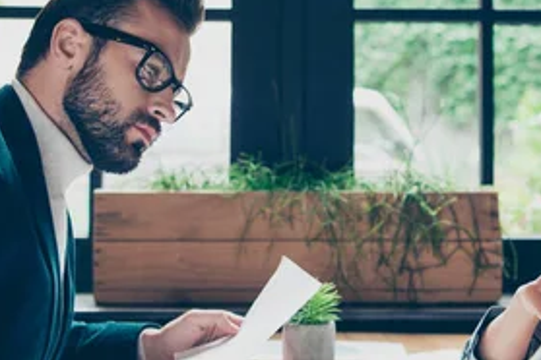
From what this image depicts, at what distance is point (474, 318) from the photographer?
92.5 inches

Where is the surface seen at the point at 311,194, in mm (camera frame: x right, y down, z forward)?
(100, 35, 2396)

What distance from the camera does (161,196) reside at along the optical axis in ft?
7.82

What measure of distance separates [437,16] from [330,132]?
43 centimetres

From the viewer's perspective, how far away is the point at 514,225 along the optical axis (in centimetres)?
272

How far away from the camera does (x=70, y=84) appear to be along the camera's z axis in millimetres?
1643

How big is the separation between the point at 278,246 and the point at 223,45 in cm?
63

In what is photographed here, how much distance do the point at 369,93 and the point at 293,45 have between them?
25 cm

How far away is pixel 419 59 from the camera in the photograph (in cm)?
268

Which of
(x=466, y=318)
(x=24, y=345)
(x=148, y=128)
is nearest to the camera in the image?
(x=24, y=345)

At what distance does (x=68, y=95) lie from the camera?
165cm

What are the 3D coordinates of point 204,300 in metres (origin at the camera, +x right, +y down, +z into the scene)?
(-0.16, 0.29, 2.39)

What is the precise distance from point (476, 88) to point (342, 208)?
595mm

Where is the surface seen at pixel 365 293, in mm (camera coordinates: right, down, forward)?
(230, 273, 2386)

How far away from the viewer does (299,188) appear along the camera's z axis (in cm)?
245

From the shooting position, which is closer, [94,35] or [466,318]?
[94,35]

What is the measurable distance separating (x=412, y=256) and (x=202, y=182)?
56cm

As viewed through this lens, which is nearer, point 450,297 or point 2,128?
point 2,128

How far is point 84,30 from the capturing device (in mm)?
1636

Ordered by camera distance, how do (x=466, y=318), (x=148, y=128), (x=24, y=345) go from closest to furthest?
(x=24, y=345), (x=148, y=128), (x=466, y=318)

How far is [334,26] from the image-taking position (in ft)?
8.68

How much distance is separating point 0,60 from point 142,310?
839 mm

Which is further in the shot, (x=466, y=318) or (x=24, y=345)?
(x=466, y=318)
